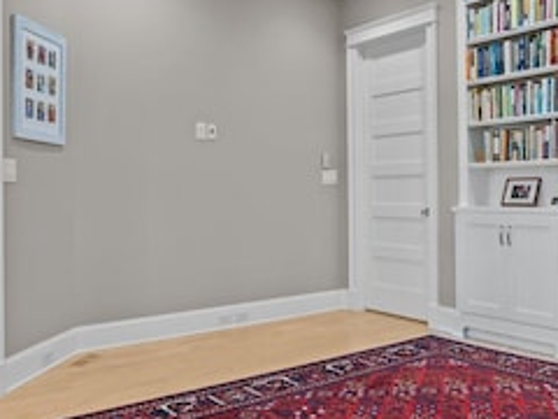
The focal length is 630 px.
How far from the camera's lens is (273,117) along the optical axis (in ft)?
16.3

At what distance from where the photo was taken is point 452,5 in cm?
448

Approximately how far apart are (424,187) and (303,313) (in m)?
1.39

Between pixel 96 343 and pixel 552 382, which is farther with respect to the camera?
pixel 96 343

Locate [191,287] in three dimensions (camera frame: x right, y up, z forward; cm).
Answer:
(-63, -55, 450)

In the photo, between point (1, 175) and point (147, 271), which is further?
point (147, 271)

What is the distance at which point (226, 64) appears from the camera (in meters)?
4.69

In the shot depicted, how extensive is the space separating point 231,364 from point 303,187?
1882 mm

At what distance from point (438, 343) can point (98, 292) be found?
7.29 ft

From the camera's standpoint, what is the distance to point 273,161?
4968 mm

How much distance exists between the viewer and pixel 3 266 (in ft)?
10.5

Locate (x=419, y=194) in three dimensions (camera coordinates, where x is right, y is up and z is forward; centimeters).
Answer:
(109, 12, 489)

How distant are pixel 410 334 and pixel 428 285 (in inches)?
18.2

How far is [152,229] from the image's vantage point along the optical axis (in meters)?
4.32

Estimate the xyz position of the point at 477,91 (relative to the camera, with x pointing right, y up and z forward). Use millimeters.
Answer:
(1398, 833, 4420)

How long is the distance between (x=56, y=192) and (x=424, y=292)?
279 cm

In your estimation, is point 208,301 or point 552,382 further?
point 208,301

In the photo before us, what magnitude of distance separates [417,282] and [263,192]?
1390 mm

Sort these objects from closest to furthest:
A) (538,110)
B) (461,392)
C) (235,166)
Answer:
(461,392) → (538,110) → (235,166)

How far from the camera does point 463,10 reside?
4369mm

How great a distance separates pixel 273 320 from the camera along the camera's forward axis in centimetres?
489

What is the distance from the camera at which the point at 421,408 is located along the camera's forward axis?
9.56ft

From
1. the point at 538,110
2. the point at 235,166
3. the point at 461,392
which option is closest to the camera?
the point at 461,392
